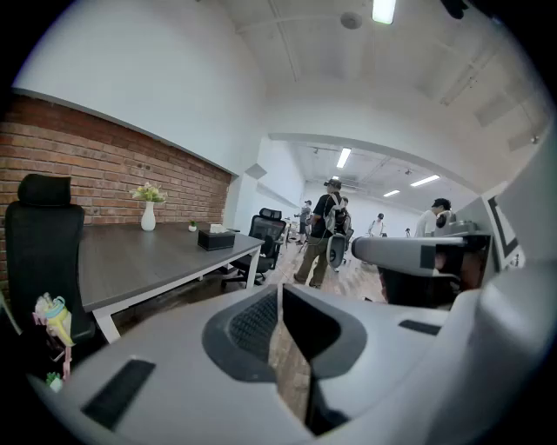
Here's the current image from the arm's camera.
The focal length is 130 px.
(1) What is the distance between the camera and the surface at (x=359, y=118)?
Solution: The camera is 130.7 cm from the surface at (x=359, y=118).
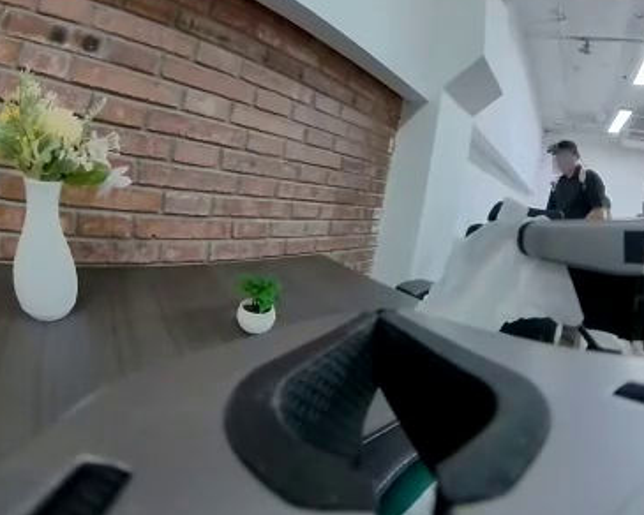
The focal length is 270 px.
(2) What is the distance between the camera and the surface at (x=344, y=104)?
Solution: The camera is 79.8 cm from the surface at (x=344, y=104).
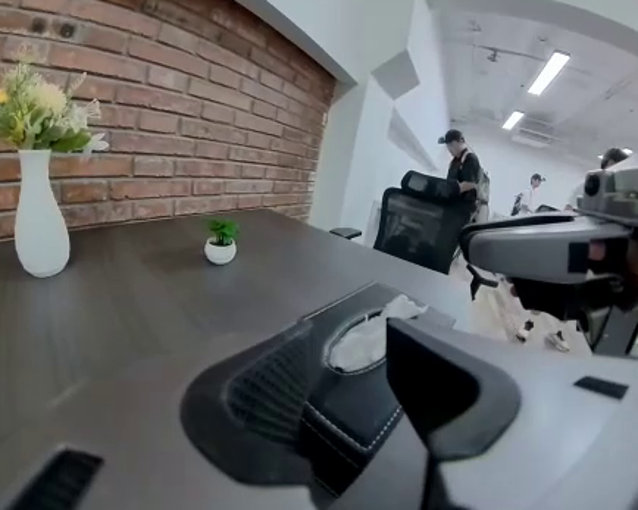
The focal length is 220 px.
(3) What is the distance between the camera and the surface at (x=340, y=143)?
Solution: The camera is 101.2 cm from the surface at (x=340, y=143).
